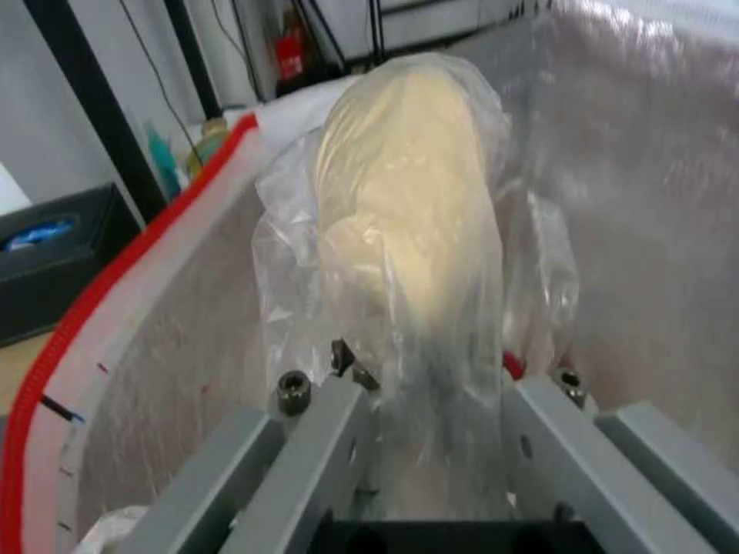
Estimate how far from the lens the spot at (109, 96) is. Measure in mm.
About 666 millimeters from the camera.
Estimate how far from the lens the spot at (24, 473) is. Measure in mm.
About 147 millimeters from the camera.
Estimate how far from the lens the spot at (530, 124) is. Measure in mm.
About 276 millimeters from the camera.
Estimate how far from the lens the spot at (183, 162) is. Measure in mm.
About 956 millimeters from the camera.
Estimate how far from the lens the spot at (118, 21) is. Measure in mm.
About 874 millimeters from the camera.
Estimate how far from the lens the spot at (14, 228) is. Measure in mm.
About 563 millimeters from the camera.
